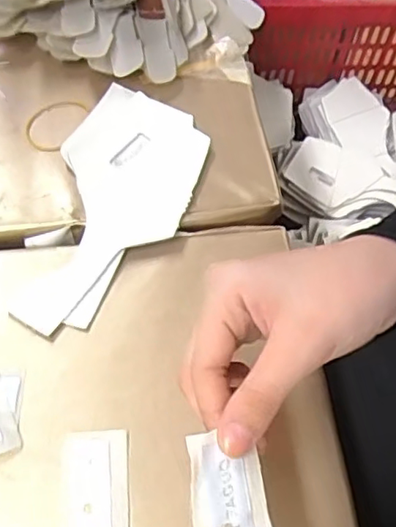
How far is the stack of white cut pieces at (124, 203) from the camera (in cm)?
38.8
